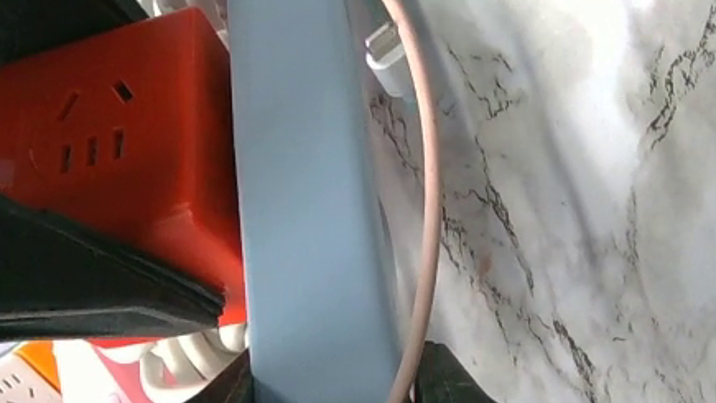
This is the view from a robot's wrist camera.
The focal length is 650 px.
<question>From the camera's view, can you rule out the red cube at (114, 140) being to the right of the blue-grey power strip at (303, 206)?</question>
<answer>yes</answer>
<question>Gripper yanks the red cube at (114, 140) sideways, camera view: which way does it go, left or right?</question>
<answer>right</answer>
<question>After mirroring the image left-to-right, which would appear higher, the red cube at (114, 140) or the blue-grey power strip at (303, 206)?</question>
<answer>the red cube</answer>
